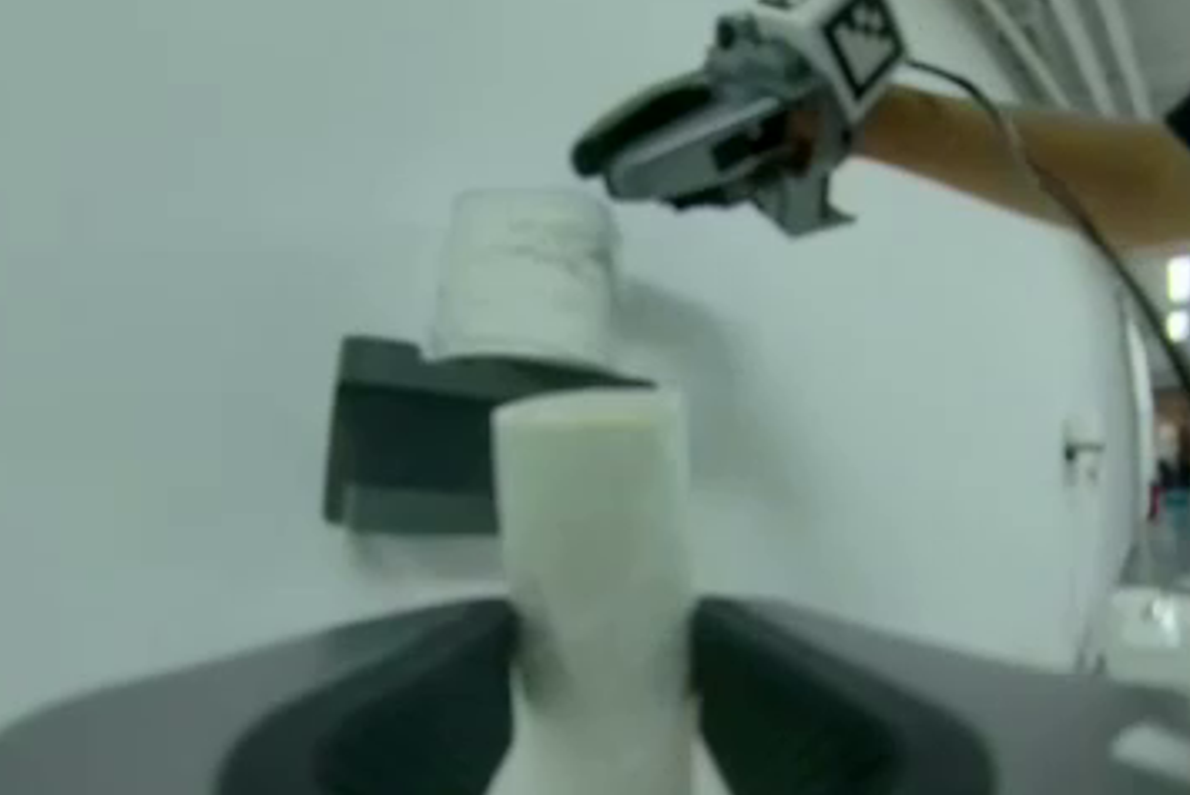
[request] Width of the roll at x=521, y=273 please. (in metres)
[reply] About 0.093m.
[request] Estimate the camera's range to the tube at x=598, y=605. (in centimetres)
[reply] About 8.8cm.
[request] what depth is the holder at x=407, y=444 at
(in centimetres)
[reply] About 28.8cm.
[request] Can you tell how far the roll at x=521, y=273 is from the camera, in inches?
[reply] About 9.6in.
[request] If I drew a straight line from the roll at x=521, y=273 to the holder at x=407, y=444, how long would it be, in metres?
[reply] About 0.129m.
